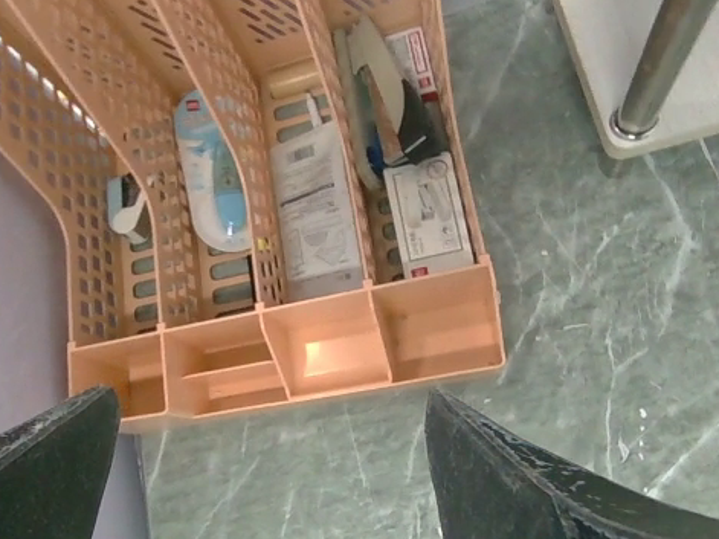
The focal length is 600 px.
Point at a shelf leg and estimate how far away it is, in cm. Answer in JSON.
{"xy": [661, 54], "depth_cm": 33.3}
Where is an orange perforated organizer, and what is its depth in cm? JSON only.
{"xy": [264, 191], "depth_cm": 51.5}
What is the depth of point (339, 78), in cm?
49.9
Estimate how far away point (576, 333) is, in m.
0.46
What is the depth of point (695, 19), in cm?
30.4
